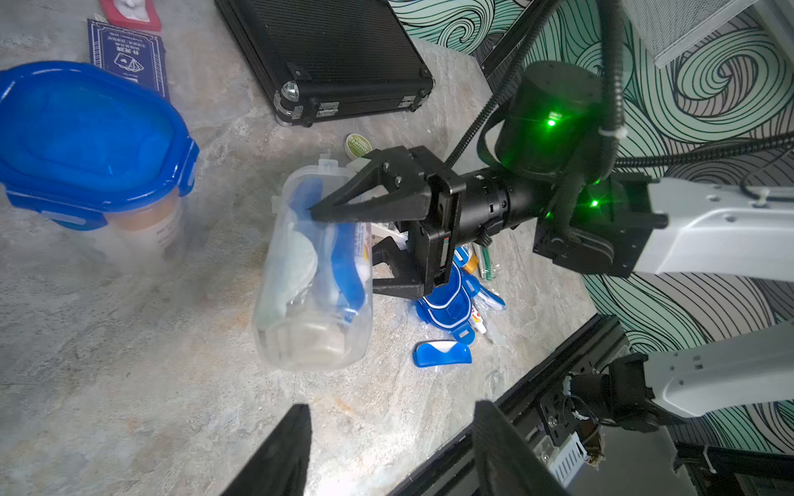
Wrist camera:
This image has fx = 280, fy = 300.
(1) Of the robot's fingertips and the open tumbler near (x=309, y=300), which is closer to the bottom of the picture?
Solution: the robot's fingertips
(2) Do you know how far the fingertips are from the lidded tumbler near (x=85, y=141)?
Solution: 20 centimetres
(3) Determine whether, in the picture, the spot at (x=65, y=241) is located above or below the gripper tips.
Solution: above
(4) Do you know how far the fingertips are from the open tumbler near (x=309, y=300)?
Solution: 8 centimetres
